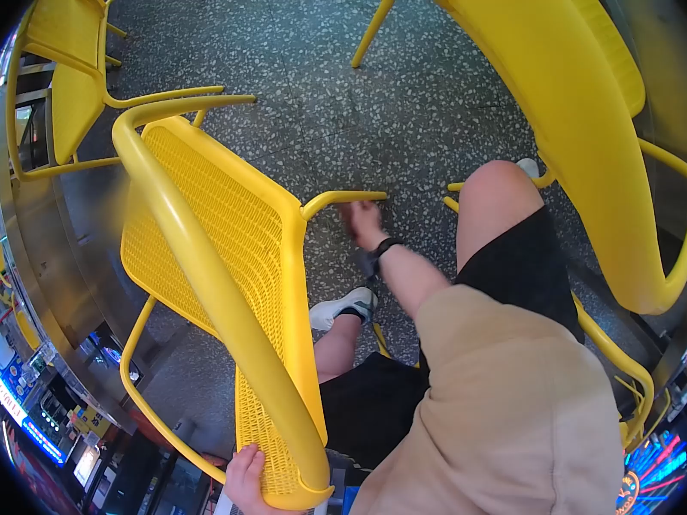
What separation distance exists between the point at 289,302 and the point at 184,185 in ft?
0.986

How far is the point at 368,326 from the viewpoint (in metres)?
1.013

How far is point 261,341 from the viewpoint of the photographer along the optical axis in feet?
0.447

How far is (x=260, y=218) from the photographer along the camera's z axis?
423 millimetres

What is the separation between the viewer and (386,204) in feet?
2.582

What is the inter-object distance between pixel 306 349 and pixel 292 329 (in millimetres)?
37

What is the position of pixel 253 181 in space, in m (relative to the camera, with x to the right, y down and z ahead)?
(-0.146, -0.121, 0.395)

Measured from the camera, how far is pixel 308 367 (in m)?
0.259

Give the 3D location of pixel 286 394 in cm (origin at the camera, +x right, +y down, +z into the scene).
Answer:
(-3.4, 8.1, 14.0)

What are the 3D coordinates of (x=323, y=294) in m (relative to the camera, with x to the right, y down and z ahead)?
(-0.072, 0.136, 0.958)

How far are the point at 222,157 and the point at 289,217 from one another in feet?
0.513

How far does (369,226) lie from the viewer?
585 millimetres

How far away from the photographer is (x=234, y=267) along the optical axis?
0.476 m

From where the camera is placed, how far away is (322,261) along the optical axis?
35.48 inches

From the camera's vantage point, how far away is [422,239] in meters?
0.829
